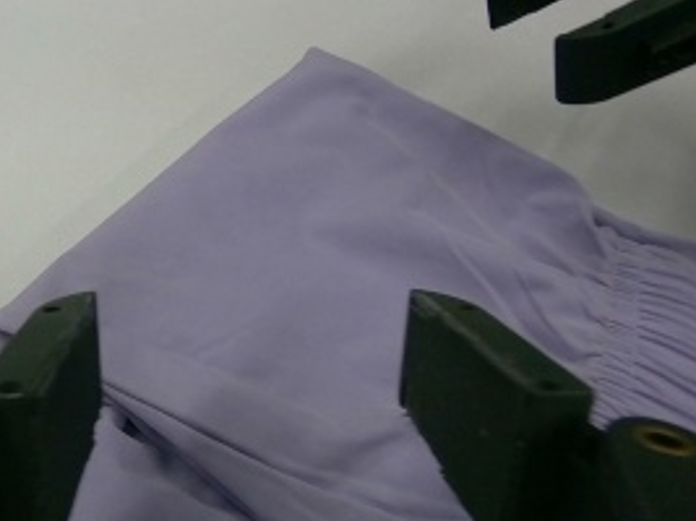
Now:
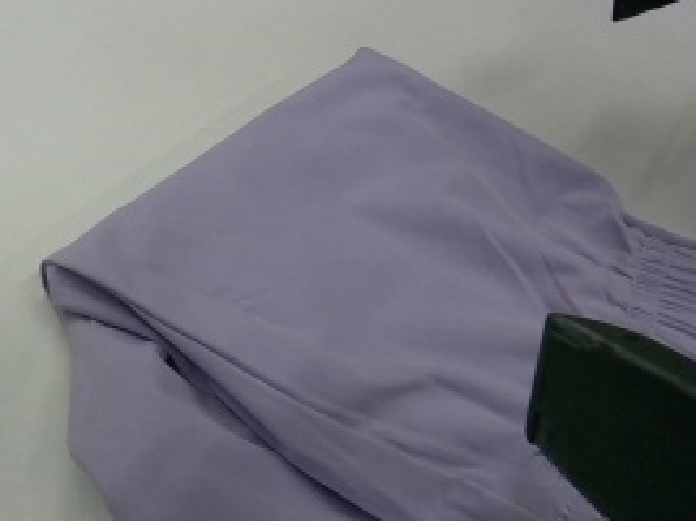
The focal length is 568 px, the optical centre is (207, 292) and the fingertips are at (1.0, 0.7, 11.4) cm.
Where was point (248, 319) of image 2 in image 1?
[208, 373]
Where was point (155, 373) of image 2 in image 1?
[112, 448]
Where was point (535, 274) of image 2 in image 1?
[509, 293]
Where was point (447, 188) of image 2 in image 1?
[410, 201]
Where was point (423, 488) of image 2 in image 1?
out of view
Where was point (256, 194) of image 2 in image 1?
[209, 225]
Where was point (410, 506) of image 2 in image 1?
out of view
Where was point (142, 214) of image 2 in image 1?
[87, 259]
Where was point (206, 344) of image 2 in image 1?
[163, 408]
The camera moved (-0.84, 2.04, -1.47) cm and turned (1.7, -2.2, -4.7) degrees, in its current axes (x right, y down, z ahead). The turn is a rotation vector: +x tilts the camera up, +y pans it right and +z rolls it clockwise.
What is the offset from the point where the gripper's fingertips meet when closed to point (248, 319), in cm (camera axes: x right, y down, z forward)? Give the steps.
Same point in image 1: (208, 373)
Lens distortion: small
Without the rotation = (208, 373) rotated by (-1.7, 2.2, 4.7) degrees = (222, 391)
Disparity in y = 391 - 319 = 72 px
Pixels from centre = 391 - 292 = 99 px
Depth = (focal length * move down - pixels from centre * move ahead) / disparity = (568 * 2.04 - 99 * (-1.47)) / 72 = (1158.72 - (-145.53)) / 72 = 1304.25 / 72 = 18.1 cm
Right of the camera = (x - centre x) * depth / focal length = (248 - 207) * 18.1 / 568 = 1.3 cm
Down from the camera = (y - centre y) * depth / focal length = (319 - 292) * 18.1 / 568 = 0.9 cm
From the fingertips = (right, down, depth) - fingertips = (1.3, 0.9, 18.1) - (1.0, 0.7, 11.4) = (0.3, 0.2, 6.7) cm
Between the fingers? no
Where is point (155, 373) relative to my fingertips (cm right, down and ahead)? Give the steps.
Same point in image 1: (112, 448)
Lens distortion: small
Without the rotation = (112, 448) rotated by (-1.7, 2.2, 4.7) degrees = (120, 458)
Disparity in y = 458 - 373 = 85 px
Pixels from centre = 458 - 292 = 166 px
Depth = (focal length * move down - pixels from centre * move ahead) / disparity = (568 * 2.04 - 166 * (-1.47)) / 85 = (1158.72 - (-244.02)) / 85 = 1402.74 / 85 = 16.5 cm
Right of the camera = (x - centre x) * depth / focal length = (155 - 207) * 16.5 / 568 = -1.5 cm
Down from the camera = (y - centre y) * depth / focal length = (373 - 292) * 16.5 / 568 = 2.4 cm
From the fingertips = (right, down, depth) - fingertips = (-1.5, 2.4, 16.5) - (1.0, 0.7, 11.4) = (-2.5, 1.7, 5.1) cm
Between the fingers? no
